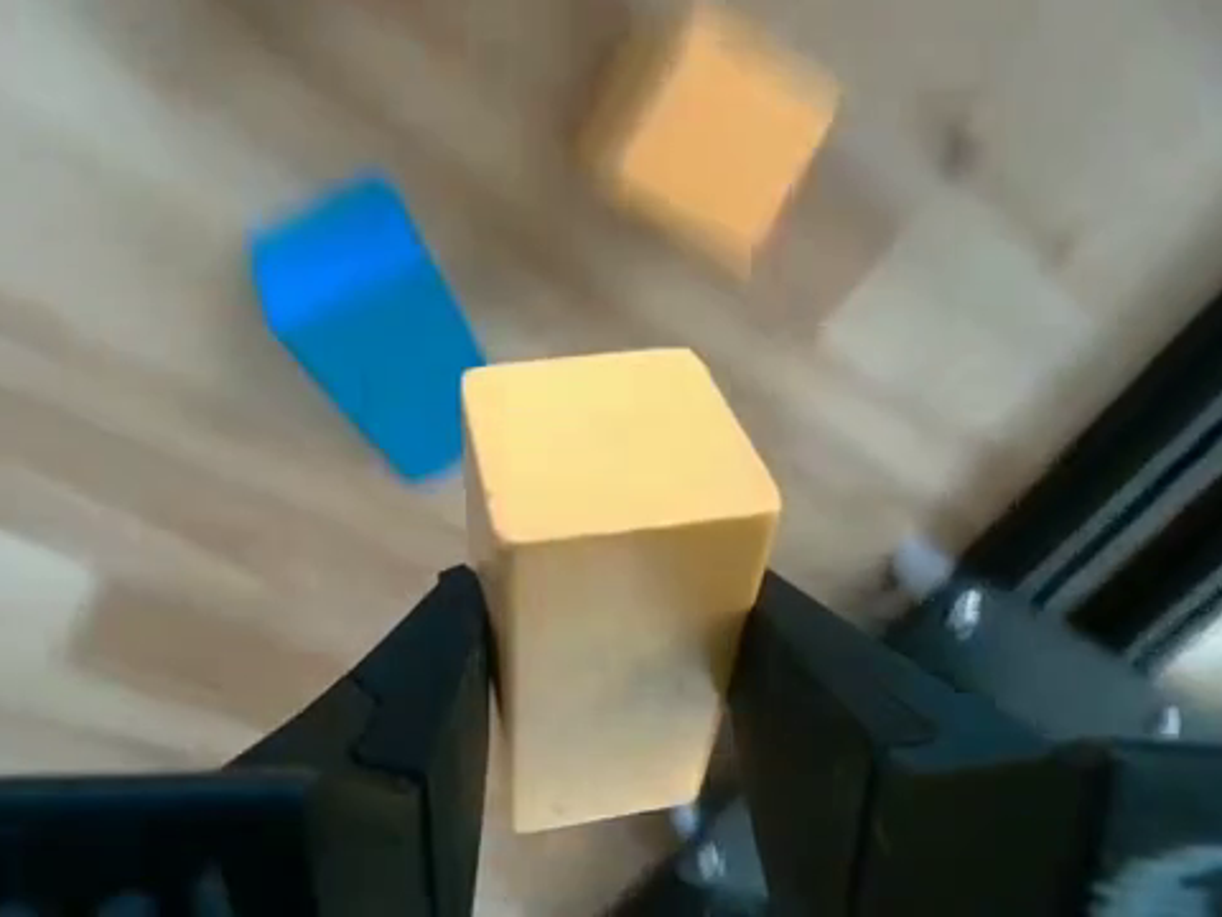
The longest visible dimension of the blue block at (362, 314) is 63 millimeters.
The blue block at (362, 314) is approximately 31 millimeters in width.
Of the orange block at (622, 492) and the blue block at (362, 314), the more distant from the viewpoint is the blue block.
